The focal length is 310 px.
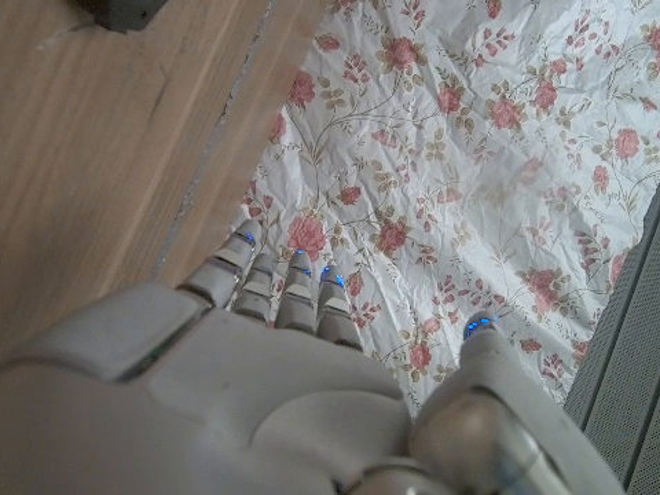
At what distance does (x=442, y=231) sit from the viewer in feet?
2.063

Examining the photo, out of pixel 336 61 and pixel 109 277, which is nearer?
pixel 109 277

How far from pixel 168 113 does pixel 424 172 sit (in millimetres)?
501

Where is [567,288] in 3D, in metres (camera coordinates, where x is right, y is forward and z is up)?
(0.520, 0.660, -0.083)

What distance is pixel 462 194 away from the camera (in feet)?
2.081

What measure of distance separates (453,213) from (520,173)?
156mm

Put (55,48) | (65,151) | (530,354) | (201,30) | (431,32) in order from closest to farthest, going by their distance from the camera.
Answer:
(55,48) → (65,151) → (201,30) → (431,32) → (530,354)

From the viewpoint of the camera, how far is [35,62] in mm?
129

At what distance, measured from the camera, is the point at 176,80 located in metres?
0.229

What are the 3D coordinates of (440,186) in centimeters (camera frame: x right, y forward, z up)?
(22.8, 63.0, 11.5)

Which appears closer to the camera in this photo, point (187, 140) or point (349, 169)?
point (187, 140)

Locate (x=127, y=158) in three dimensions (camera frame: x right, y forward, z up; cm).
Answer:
(-13.5, 21.0, 5.4)

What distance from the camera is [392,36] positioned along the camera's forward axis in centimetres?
60.0

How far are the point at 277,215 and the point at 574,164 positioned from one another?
625 millimetres

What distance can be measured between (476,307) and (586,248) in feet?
0.869

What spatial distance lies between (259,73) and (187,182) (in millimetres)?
168

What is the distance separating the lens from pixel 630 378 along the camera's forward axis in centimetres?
114.8

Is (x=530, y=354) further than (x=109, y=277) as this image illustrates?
Yes

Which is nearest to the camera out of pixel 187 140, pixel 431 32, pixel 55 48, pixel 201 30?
pixel 55 48

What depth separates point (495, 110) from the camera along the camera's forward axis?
615 mm

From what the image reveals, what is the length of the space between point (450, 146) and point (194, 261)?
517mm

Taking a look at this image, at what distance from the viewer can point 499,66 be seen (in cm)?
60.8

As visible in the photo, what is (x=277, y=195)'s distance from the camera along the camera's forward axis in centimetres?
59.7
